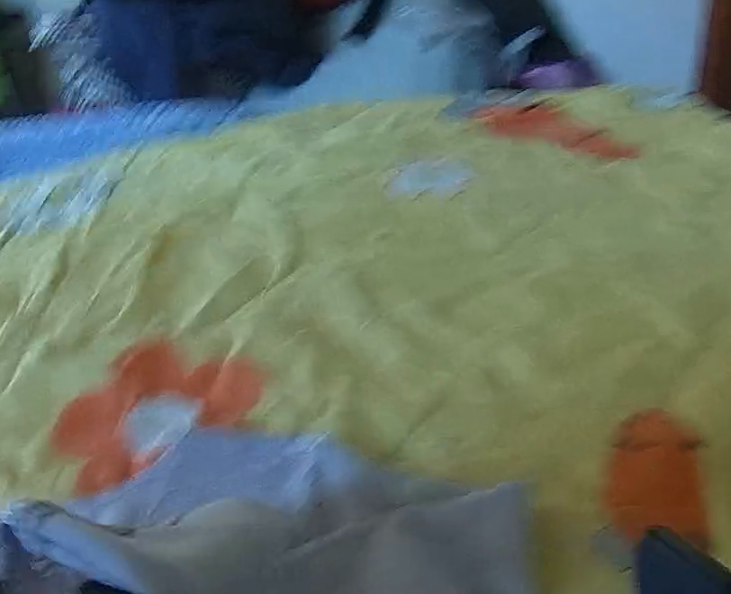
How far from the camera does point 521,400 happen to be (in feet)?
0.896

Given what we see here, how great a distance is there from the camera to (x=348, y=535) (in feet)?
0.686

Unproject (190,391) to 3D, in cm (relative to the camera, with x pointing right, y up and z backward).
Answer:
(-7.7, -3.9, -28.6)

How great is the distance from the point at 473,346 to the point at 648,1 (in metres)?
1.833

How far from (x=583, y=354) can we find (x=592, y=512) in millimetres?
98

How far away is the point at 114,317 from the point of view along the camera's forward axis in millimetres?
344

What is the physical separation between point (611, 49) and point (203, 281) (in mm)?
1801

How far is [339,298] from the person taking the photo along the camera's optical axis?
1.136 feet

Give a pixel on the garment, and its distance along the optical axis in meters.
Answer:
(319,586), 0.192 meters

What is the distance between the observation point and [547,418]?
10.33 inches

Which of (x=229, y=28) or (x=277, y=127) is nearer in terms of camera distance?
(x=277, y=127)

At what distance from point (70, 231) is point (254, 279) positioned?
17.3cm

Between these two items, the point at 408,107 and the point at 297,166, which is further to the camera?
the point at 408,107

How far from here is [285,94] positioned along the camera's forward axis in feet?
4.887

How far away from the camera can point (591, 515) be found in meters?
0.215

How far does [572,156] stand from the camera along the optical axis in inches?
20.12

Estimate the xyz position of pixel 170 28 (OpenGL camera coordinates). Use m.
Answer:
(-0.409, 0.556, -1.276)

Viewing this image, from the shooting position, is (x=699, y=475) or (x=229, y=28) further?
(x=229, y=28)
